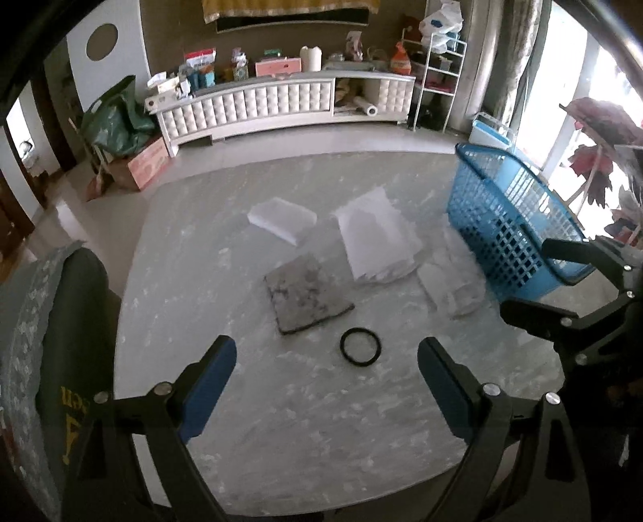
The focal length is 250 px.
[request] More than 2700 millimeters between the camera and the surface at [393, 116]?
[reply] no
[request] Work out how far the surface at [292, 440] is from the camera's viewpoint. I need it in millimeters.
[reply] 206 millimeters
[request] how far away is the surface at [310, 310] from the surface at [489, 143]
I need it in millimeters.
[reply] 1919 millimeters
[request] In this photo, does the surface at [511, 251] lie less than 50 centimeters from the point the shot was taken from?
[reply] yes
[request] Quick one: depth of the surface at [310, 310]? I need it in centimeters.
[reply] 28.1 centimeters
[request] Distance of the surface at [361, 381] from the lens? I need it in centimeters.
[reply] 24.4 centimeters
